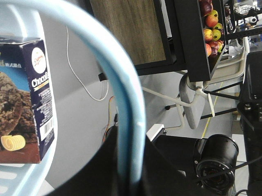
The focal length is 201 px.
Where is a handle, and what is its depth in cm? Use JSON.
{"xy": [123, 94], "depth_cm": 7.6}
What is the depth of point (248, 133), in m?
0.317
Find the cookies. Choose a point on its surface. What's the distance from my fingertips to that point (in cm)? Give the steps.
Where the fingertips would meet: pixel (126, 139), depth ≈ 12.0 cm
Cookies: pixel (30, 98), depth ≈ 18.6 cm
Forward = object depth - fingertip depth = 18.6 - 12.0 = 6.6 cm
Right of the fingertips ≈ -8.8 cm
Down from the fingertips ≈ -2.1 cm
Distance = √(forward² + right² + down²) = √(6.6² + (-8.8)² + (-2.1)²) = 11.2 cm
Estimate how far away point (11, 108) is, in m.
0.191
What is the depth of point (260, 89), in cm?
31.6
